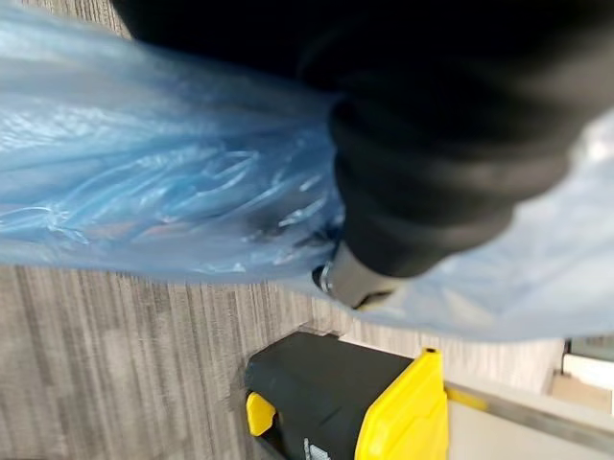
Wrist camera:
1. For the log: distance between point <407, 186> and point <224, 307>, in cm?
76.3
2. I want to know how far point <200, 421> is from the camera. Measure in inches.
29.2
